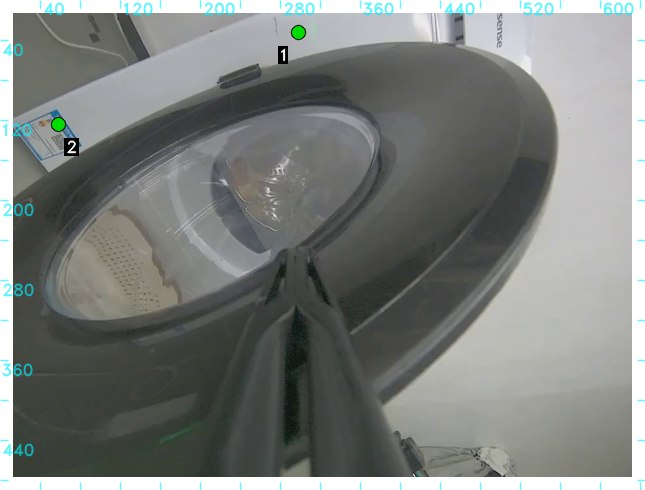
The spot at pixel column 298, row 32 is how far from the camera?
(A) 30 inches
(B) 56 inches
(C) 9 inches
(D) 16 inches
D
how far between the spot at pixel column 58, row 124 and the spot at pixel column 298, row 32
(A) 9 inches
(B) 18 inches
B
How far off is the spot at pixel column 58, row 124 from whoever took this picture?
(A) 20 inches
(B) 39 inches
A
